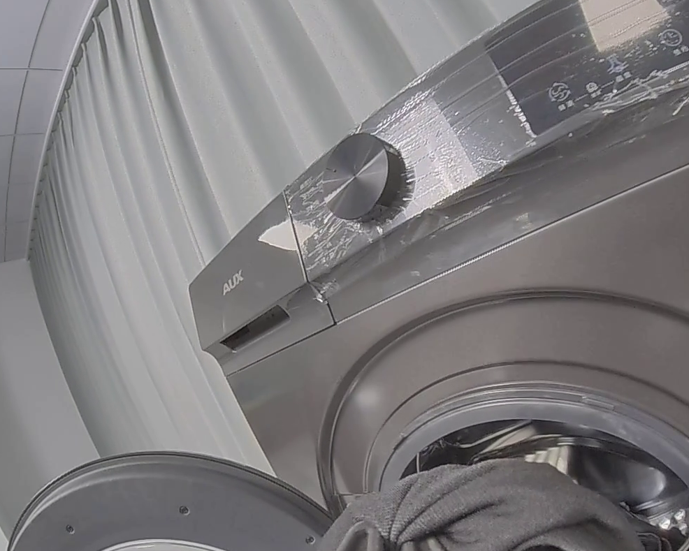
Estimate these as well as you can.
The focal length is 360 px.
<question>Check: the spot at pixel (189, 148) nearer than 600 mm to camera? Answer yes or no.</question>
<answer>No</answer>
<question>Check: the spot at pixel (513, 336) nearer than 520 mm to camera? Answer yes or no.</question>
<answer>Yes</answer>
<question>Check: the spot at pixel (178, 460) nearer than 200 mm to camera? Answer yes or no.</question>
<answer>No</answer>
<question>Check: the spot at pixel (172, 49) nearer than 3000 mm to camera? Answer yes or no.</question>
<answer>Yes</answer>
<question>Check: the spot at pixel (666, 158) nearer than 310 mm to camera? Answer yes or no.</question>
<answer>Yes</answer>
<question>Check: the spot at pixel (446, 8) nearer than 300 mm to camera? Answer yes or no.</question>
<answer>No</answer>
